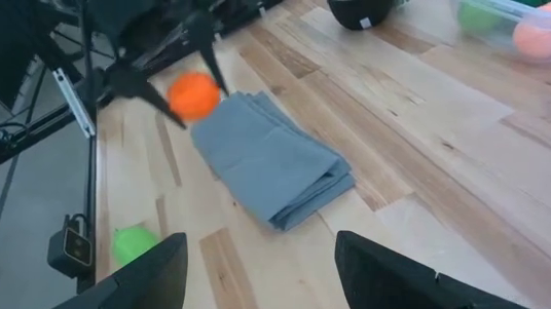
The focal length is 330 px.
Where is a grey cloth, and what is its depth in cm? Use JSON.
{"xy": [285, 175], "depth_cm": 35.9}
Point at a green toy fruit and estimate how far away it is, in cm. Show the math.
Position in the image: (134, 240)
Edges: (112, 252), (148, 231)
Apparent span = sqrt((148 - 112)^2 + (252 - 231)^2) = 42 px
Real span: about 4.6 cm
Depth = focal length * real span / apparent span = 330 * 4.6 / 42 = 36.1 cm
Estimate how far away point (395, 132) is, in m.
0.37
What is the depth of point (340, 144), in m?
0.39
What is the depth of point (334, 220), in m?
0.33
